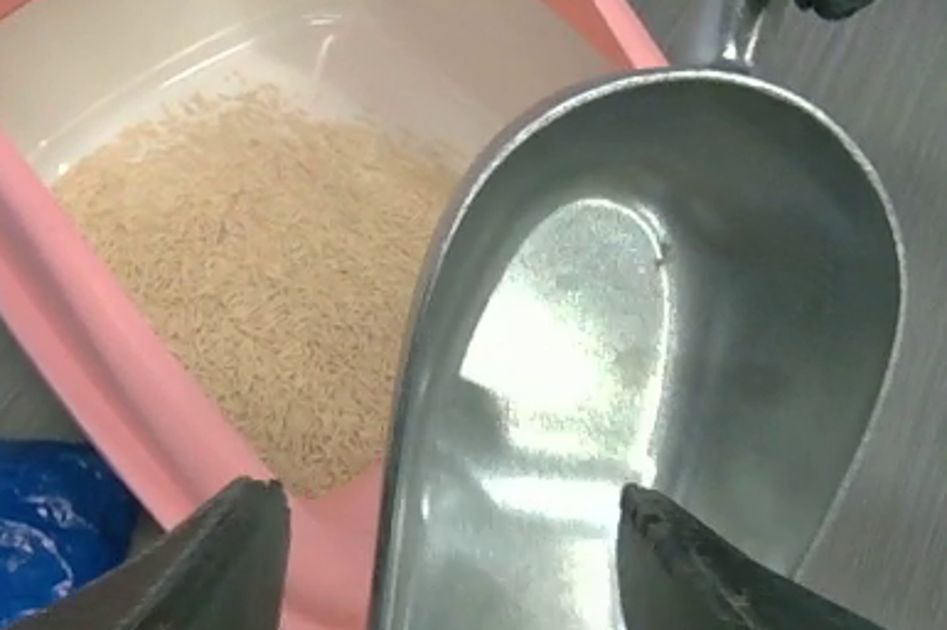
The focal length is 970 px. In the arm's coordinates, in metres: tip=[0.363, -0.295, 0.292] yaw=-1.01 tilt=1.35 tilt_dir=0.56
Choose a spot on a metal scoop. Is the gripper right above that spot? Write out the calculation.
Metal scoop: pixel (657, 306)
Going straight down, the gripper lands at: (449, 520)
Offset right in the image ≈ 0.035 m
Offset up in the image ≈ 0.035 m
Image right, in the arm's axes = (cos(yaw), sin(yaw)) = (cos(-1.01), sin(-1.01)) = (0.532, -0.847)
Image up, in the arm's axes = (-sin(yaw), cos(yaw)) = (0.847, 0.532)
Move = offset right × image right + offset up × image up = 0.035 × (0.532, -0.847) + 0.035 × (0.847, 0.532) = (0.048, -0.011) m
Target = tip + move = (0.363, -0.295) + (0.048, -0.011) = (0.411, -0.306) m
Length of the move = √(0.048² + (-0.011)²) = 0.049 m
Lined up (within 0.02 m)? 0.049 ≥ 0.02, so no
